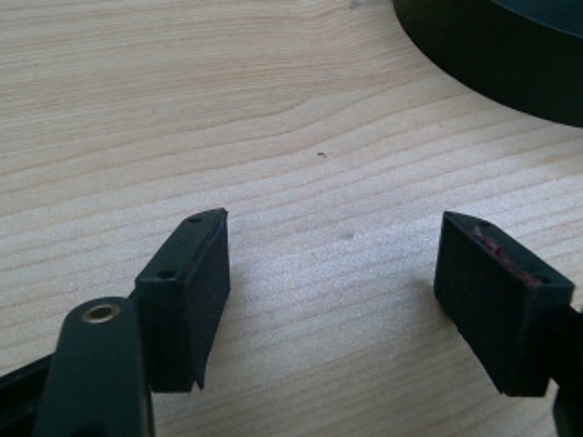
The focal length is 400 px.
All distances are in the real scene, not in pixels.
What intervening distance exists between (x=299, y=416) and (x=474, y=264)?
52 millimetres

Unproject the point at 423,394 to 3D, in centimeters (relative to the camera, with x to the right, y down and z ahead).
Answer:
(3.2, 4.2, 9.4)

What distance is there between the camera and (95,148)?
0.13 meters

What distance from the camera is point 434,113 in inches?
5.51

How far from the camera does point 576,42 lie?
11.4cm

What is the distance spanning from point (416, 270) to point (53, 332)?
0.10 meters

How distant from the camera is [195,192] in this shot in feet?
0.41

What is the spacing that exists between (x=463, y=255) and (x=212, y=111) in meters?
0.10

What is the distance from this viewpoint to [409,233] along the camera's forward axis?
116 mm

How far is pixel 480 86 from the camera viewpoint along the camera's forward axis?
0.14 meters

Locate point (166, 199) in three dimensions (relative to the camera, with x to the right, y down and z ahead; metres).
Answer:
(-0.038, -0.006, 0.122)

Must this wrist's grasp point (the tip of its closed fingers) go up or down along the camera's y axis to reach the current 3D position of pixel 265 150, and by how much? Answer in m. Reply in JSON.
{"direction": "up", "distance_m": 0.030}

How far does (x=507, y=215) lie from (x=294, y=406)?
83mm

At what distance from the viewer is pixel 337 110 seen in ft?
0.46

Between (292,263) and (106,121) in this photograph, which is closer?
(292,263)

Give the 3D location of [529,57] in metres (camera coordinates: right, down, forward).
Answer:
(0.076, -0.052, 0.125)

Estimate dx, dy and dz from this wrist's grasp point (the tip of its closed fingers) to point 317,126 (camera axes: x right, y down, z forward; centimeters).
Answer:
(-0.2, -3.9, 2.3)

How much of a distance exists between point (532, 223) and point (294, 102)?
8.7cm

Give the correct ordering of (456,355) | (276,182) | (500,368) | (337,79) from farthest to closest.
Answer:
(337,79) → (276,182) → (456,355) → (500,368)

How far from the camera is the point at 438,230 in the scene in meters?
0.12

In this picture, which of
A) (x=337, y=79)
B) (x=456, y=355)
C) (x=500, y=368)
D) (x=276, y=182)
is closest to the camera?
(x=500, y=368)

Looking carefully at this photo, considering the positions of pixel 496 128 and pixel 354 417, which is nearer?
pixel 354 417

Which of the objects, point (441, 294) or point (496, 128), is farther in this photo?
point (496, 128)

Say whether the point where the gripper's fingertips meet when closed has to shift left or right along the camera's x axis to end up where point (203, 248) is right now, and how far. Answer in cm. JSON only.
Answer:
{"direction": "left", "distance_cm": 2.8}

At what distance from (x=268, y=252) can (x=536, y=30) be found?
105mm

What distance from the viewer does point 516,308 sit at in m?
0.07

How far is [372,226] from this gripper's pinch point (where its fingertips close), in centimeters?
1.5
